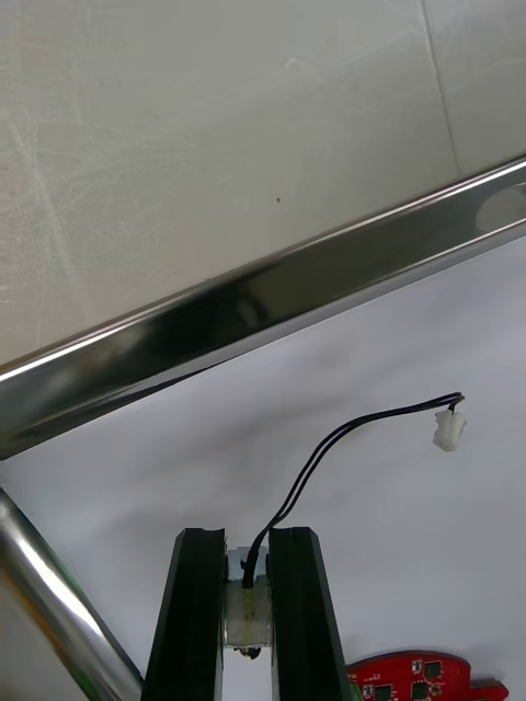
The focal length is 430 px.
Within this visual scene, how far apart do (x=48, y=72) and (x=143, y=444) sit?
0.088 meters

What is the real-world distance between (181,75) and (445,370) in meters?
0.099

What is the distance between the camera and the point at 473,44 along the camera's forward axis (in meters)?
0.098

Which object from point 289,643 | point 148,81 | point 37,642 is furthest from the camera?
point 37,642

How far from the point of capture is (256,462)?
0.120 m

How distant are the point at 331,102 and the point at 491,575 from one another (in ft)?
0.510

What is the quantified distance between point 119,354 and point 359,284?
4.6cm

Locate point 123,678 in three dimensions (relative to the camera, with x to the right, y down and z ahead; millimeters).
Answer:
(-40, 105, 132)

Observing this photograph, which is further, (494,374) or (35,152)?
(494,374)

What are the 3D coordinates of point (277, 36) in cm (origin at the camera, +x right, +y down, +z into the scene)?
(0.6, -6.6, 9.3)

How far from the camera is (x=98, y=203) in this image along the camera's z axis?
9.8cm

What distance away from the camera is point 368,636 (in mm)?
145

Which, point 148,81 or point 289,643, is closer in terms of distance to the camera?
point 289,643

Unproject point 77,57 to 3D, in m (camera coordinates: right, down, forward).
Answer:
(-0.037, -0.060, 0.090)

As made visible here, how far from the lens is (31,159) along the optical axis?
0.309 feet

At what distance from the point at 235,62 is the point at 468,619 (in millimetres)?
186

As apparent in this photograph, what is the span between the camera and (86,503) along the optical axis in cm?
11.6

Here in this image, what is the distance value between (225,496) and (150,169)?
0.288 feet

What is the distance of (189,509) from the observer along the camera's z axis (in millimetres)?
121

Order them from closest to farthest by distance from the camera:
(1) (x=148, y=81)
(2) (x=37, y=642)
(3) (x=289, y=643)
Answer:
(3) (x=289, y=643)
(1) (x=148, y=81)
(2) (x=37, y=642)

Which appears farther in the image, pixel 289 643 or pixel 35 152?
pixel 35 152

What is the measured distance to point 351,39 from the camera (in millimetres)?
95

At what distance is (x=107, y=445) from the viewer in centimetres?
11.2
